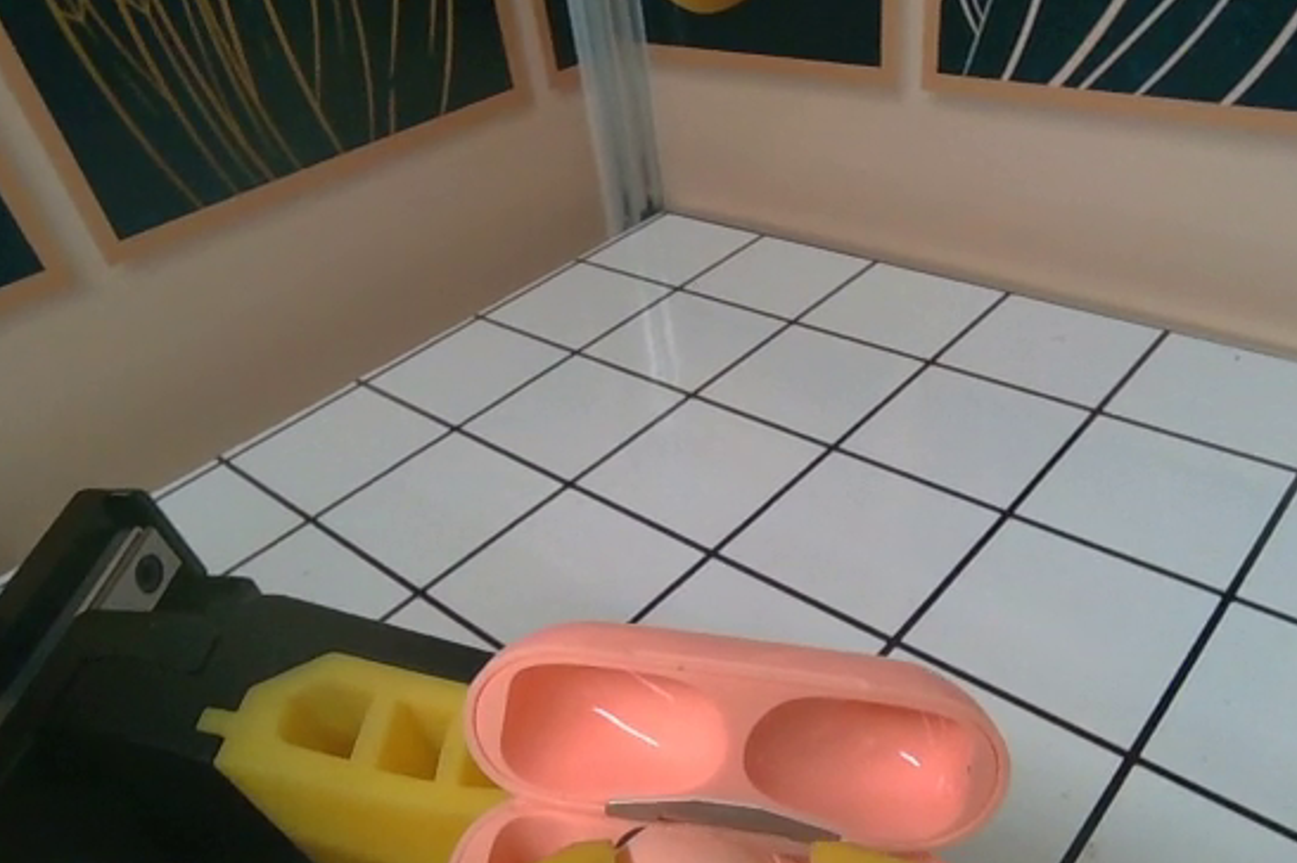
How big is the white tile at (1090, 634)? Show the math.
Physical size ≈ 9.3 cm
Edge pixels: (964, 574), (1173, 674)
Size in pixels = √((1173 − 964)² + (674 − 574)²) = 232 px
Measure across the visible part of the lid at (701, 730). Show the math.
Physical size ≈ 5.9 cm
Edge pixels: (467, 701), (1009, 769)
Size in pixels = √((1009 − 467)² + (769 − 701)²) = 546 px
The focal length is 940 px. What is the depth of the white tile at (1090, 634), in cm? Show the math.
Depth = focal length × physical size ÷ size in pixels = 940 × 9.3 ÷ 232 = 37.7 cm
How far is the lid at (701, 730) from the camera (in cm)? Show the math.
Depth = focal length × physical size ÷ size in pixels = 940 × 5.9 ÷ 546 = 10.2 cm
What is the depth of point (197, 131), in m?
0.556
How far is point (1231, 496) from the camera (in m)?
0.434
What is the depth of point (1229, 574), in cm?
39.7
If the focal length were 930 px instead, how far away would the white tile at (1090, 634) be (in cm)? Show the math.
Depth = focal length × physical size ÷ size in pixels = 930 × 9.3 ÷ 232 = 37.3 cm
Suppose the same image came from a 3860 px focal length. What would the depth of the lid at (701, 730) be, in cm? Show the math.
Depth = focal length × physical size ÷ size in pixels = 3860 × 5.9 ÷ 546 = 41.7 cm
